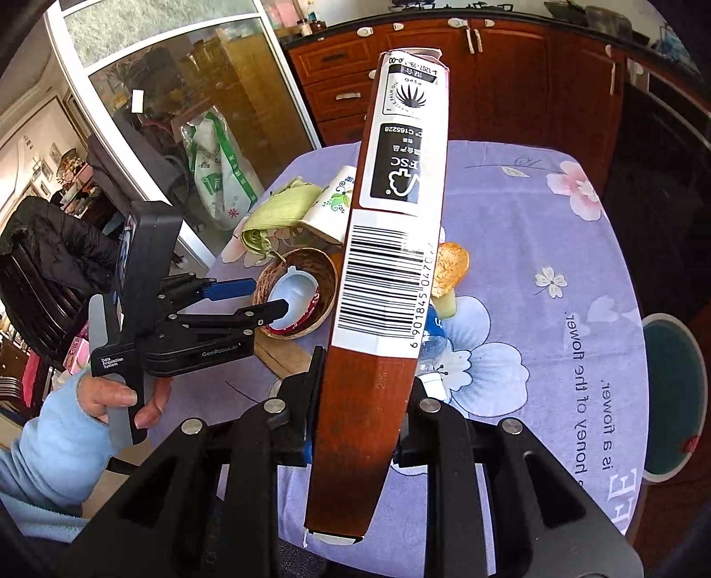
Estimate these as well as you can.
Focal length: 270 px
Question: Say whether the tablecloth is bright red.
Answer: No, the tablecloth is not bright red.

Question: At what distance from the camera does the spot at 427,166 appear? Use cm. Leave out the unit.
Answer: 6.9

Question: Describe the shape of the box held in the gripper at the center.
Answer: Long and rectangular

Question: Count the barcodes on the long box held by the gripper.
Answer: There is one barcode on the box.

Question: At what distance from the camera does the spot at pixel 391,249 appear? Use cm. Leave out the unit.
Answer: 7.0

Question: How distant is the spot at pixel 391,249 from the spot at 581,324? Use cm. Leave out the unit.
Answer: 25.2

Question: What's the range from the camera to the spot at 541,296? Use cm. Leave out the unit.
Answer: 22.6

